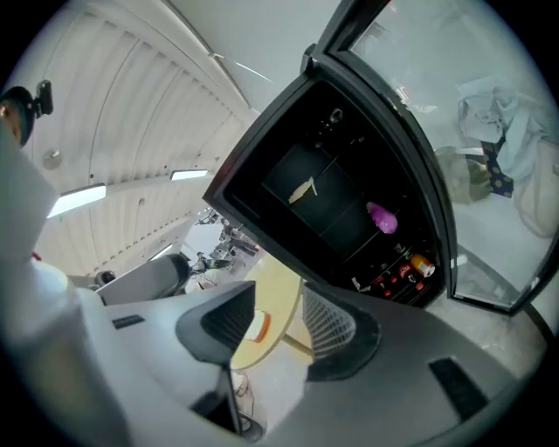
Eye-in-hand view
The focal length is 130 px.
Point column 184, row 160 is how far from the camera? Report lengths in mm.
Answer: I'd estimate 2362 millimeters.
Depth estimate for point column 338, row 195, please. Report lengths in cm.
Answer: Point column 338, row 195 sits about 53.1 centimeters away.
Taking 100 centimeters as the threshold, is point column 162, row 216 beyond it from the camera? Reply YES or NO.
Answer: YES.
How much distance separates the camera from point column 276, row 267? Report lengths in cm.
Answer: That's 57.4 centimeters.
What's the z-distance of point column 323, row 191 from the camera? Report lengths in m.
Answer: It's about 0.534 meters away.
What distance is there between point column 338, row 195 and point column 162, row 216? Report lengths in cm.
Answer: approx 413.3 centimeters
